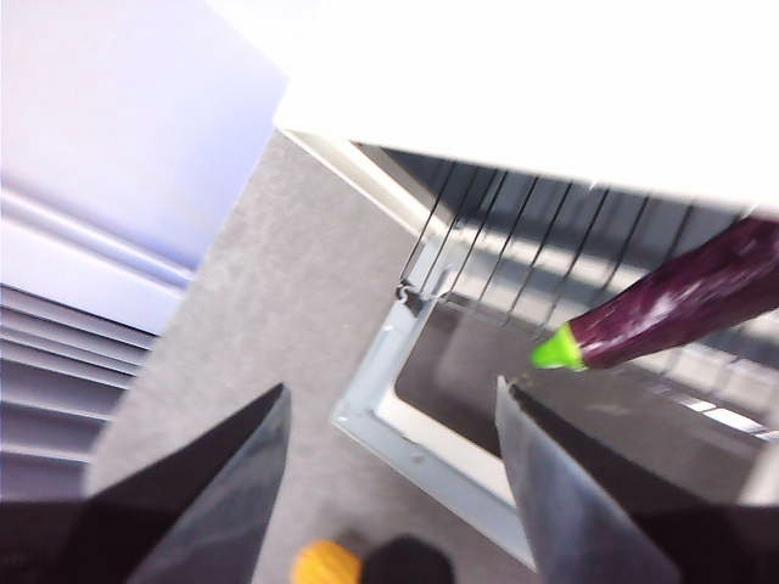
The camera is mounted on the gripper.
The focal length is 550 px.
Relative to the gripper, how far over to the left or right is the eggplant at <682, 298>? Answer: Right by 4.8 in.
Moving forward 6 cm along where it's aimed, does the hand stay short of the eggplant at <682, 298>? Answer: Yes.
